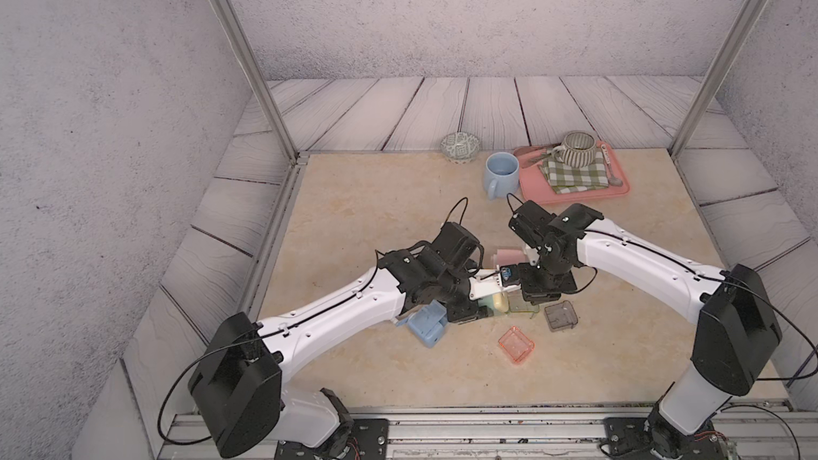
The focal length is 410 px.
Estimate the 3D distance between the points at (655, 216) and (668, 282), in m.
0.649
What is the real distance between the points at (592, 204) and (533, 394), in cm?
52.3
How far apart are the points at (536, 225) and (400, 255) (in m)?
0.231
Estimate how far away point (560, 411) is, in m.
0.804
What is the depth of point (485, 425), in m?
0.773
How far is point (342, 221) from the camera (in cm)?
108.5
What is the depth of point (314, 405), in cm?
58.7
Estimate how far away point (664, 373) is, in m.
0.824
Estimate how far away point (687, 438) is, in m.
0.624
